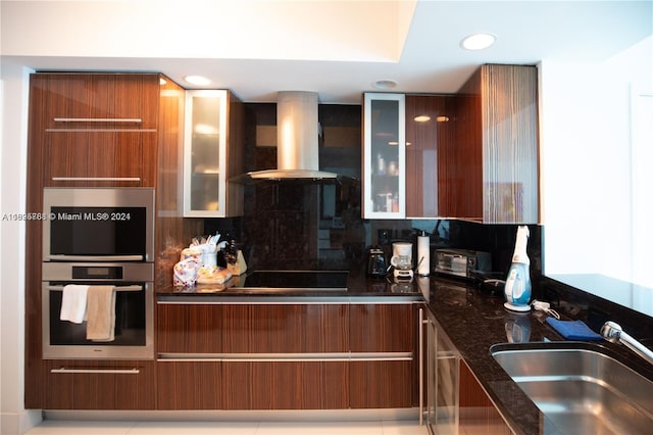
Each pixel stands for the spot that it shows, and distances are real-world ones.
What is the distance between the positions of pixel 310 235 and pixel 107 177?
4.53 feet

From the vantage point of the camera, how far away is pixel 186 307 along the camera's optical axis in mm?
1777

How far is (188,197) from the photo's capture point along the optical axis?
206 cm

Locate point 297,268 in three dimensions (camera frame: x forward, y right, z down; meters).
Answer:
(2.40, -0.23, 0.40)

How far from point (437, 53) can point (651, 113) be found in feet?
4.48

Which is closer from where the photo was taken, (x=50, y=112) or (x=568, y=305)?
(x=568, y=305)

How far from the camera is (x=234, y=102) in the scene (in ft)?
7.13

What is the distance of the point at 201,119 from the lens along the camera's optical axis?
2078mm

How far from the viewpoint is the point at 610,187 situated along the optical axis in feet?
5.58

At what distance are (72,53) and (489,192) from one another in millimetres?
2392

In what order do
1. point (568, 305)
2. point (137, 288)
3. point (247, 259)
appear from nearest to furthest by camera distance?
point (568, 305) → point (137, 288) → point (247, 259)

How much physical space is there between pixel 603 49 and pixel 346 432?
8.21ft

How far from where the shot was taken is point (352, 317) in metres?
1.79

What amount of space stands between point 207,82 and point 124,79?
462mm

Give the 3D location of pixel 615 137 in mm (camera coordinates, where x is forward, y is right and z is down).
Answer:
(1708, 1641, -454)

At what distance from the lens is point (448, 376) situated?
131cm

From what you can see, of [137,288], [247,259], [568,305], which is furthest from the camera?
[247,259]

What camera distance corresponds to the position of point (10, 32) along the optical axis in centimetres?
163

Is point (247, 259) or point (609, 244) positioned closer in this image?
point (609, 244)

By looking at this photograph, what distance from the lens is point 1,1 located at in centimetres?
164

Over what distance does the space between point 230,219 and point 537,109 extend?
7.09ft

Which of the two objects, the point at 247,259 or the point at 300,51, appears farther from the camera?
the point at 247,259

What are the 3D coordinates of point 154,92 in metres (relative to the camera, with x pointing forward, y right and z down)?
(1.80, -1.03, -0.75)
